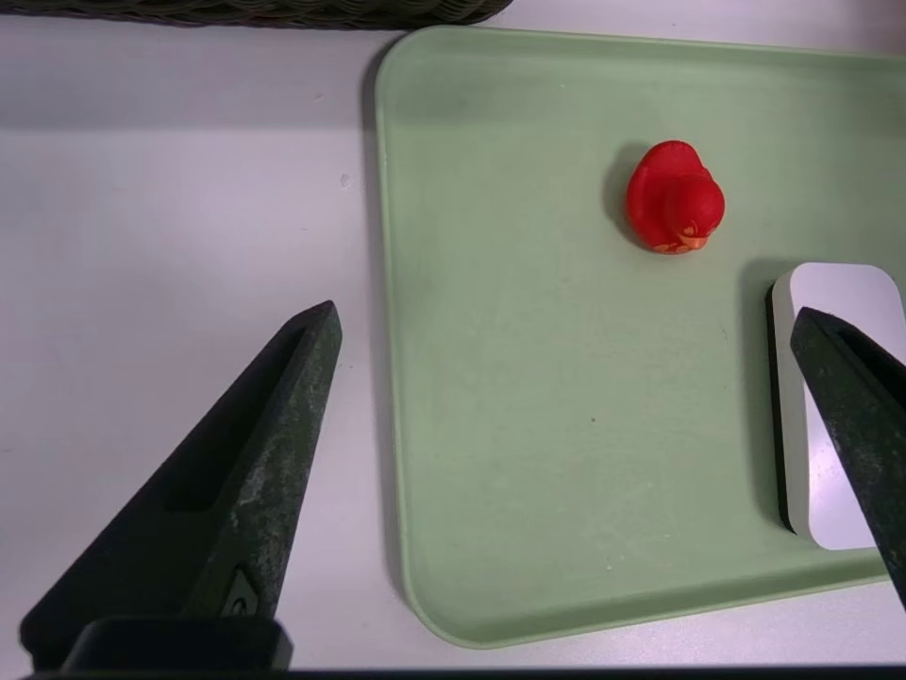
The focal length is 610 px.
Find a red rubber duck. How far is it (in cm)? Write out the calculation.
Position in the image: (673, 195)
Edge pixels: (643, 157), (701, 247)
Apparent span = √((701 − 643)² + (247 − 157)²) = 107 px
Actual span ≈ 4.9 cm
Depth = focal length × actual span / apparent span = 610 × 4.9 / 107 = 27.9 cm
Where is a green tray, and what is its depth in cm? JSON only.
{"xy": [589, 520], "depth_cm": 26.8}
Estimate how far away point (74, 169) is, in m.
0.24
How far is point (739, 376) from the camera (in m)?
0.29
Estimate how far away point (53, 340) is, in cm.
23.4
